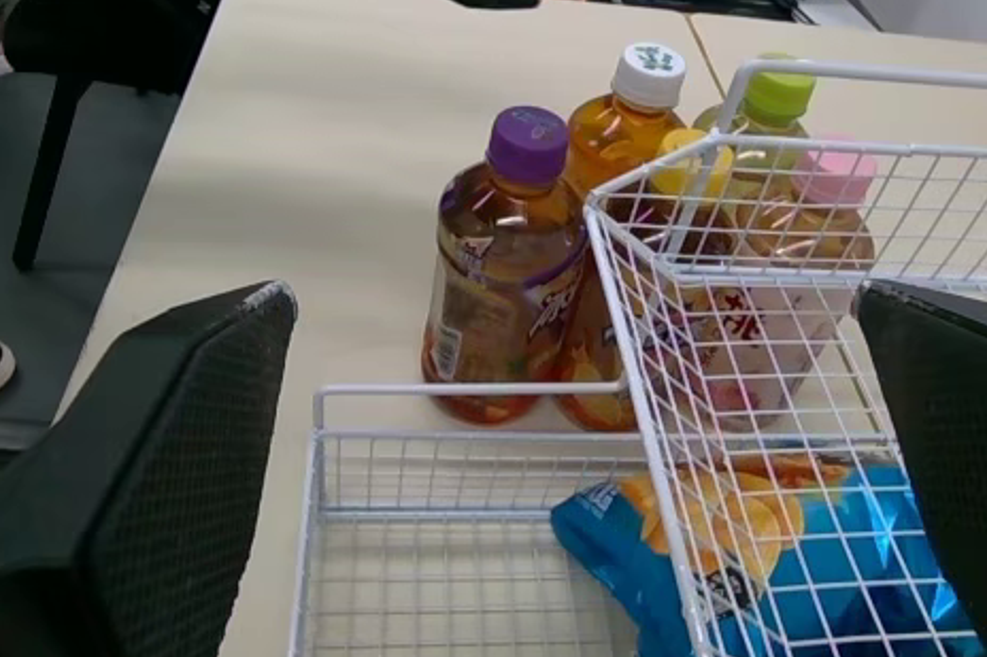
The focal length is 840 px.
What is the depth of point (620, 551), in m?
0.290
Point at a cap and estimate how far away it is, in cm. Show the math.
Pixel: (526, 152)
Edges: (490, 136), (567, 153)
Span in pixels = √((567 − 490)² + (153 − 136)²) = 79 px
Physical span ≈ 2.8 cm
Depth = focal length × physical span / span in pixels = 840 × 2.8 / 79 = 29.8 cm
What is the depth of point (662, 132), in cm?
35.7
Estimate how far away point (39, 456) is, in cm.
6.1
